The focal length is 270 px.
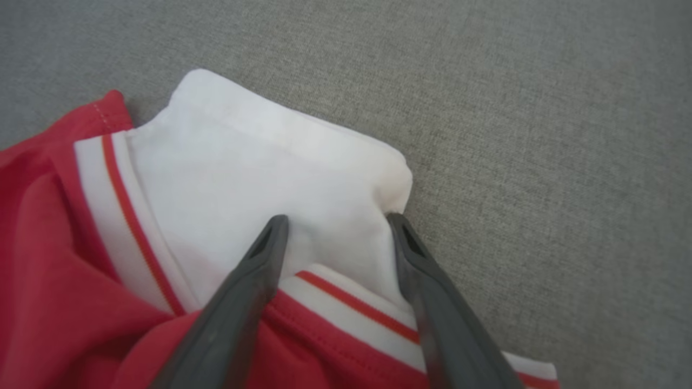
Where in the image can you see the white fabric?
(259, 162)

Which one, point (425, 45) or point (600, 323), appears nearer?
point (600, 323)

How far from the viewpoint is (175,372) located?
53 mm

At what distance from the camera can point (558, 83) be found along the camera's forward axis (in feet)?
0.413

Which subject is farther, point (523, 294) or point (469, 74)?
point (469, 74)

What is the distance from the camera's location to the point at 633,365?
9.0 cm

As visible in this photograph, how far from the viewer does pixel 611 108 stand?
0.412 ft

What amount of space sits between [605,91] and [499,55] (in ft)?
0.196

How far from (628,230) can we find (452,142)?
82mm

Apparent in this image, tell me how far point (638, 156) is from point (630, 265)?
0.179 ft

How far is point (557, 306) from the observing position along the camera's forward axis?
0.092 m

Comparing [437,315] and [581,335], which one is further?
[581,335]

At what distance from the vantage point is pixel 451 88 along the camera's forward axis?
0.115 metres

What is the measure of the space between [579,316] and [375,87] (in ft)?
0.383

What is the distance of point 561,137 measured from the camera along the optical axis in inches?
4.51

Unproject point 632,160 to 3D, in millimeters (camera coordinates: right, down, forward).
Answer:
(132, -15, 116)

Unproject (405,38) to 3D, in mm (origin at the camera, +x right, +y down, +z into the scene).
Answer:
(28, -72, 123)

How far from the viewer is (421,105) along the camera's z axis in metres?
0.111
